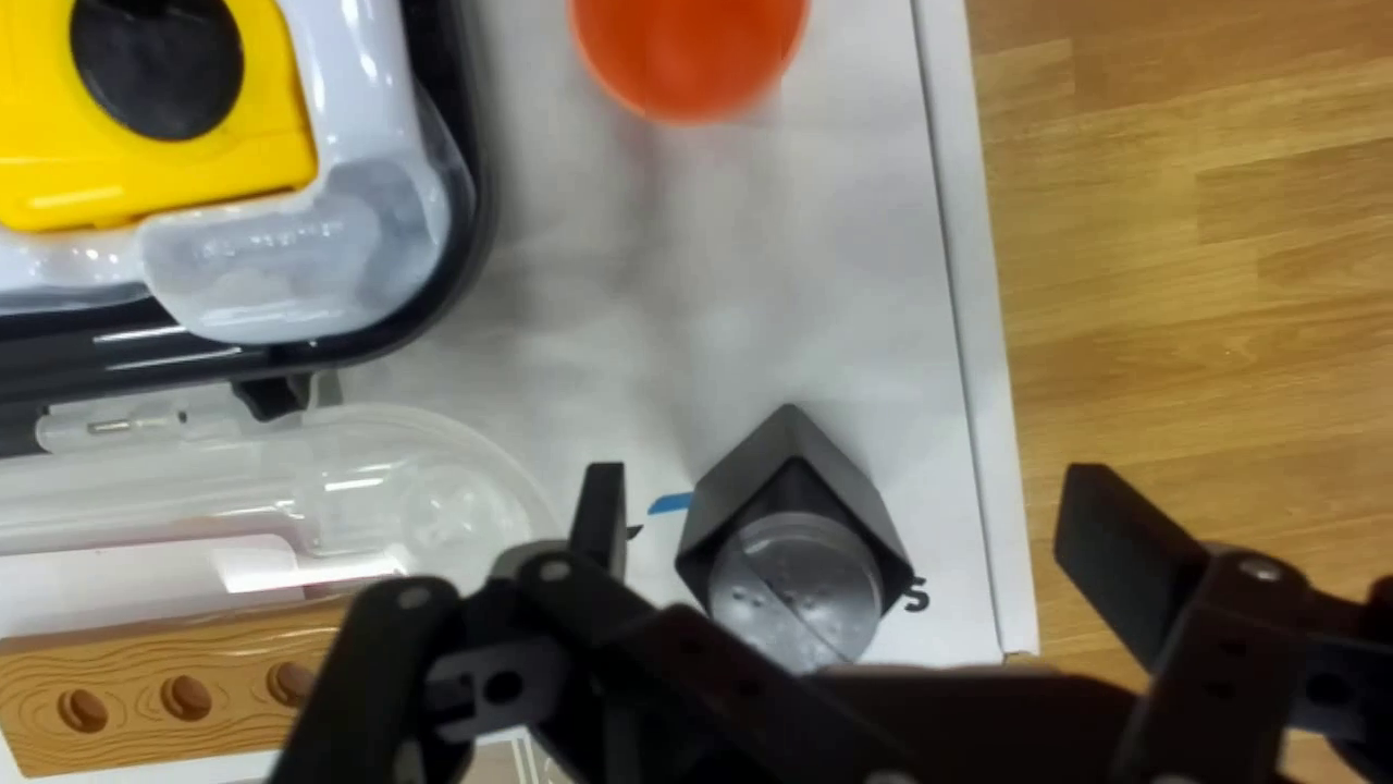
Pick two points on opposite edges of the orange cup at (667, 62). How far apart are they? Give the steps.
Actual size ≈ 3.5 cm
Edges: (586, 62), (789, 62)
Size in the image = 789 - 586 = 203 px
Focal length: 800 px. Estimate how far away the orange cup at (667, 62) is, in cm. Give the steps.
Distance from the camera = focal length * actual size / size in the image = 800 * 3.5 / 203 = 13.8 cm
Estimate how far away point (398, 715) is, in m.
0.087
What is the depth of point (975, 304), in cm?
19.5
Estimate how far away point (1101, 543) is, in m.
0.144
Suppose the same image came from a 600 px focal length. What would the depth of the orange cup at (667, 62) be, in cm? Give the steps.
Distance from the camera = focal length * actual size / size in the image = 600 * 3.5 / 203 = 10.3 cm
